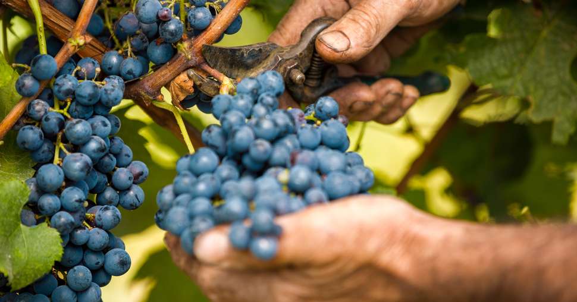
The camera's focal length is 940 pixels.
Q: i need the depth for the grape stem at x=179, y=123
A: ~21.6 in
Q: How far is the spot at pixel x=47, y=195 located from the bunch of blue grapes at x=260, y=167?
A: ~5.0 in
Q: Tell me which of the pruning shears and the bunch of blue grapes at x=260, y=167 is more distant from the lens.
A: the pruning shears
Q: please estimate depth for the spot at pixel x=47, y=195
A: ~19.8 in
